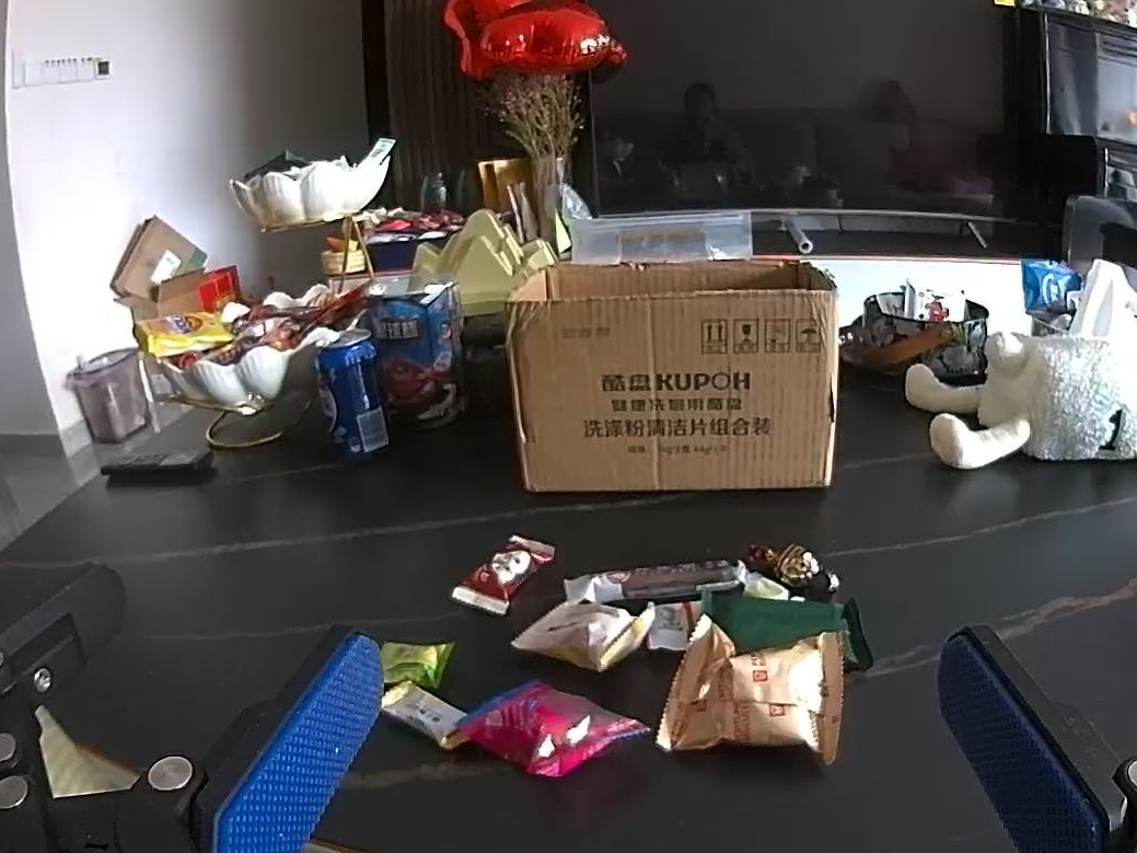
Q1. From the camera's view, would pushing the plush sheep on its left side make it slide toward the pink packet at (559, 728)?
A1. no

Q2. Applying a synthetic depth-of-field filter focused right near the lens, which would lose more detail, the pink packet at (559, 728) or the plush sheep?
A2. the plush sheep

